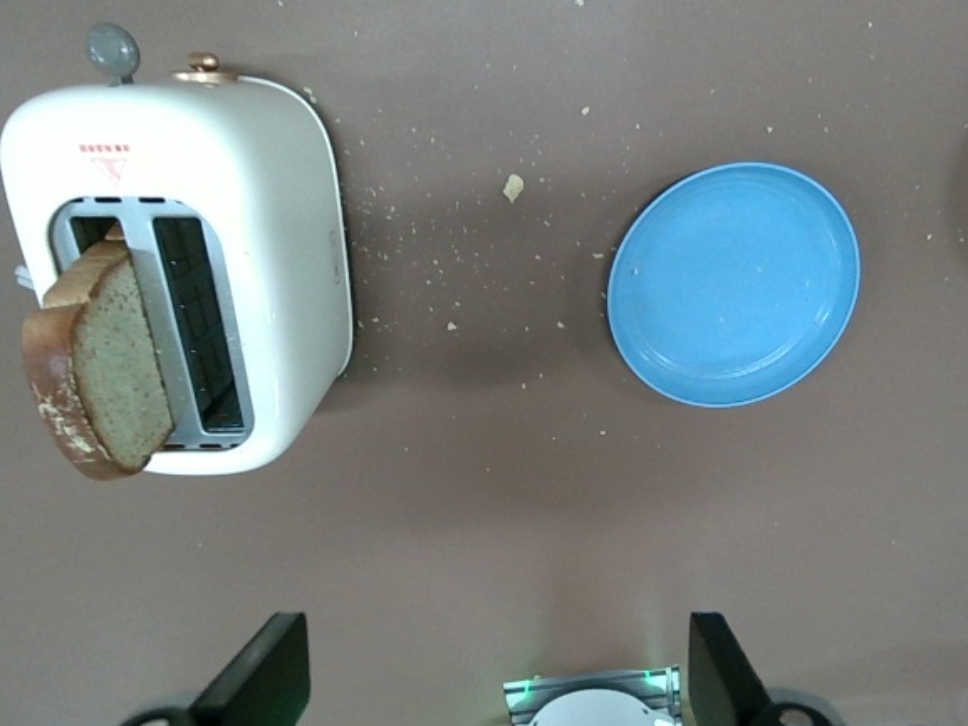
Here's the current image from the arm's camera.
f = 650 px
Query: How far should the hand move laterally to line up with the plate near <735, 274>? Tell me briefly.
Result: 0.163 m to the right, approximately.
Query: Is the toaster near <207, 163> less than 0.54 m from where the fingers end? (yes/no)
Result: yes
Query: by how far is the plate near <735, 274> above or below the gripper axis in the wrist cam image
Tell me briefly.
Result: Go 0.116 m up.
Query: Along the gripper's own up/down axis, how far is the slice near <88, 341> from the gripper's pointing line? Tell me briefly.
Result: Jog 0.068 m up.
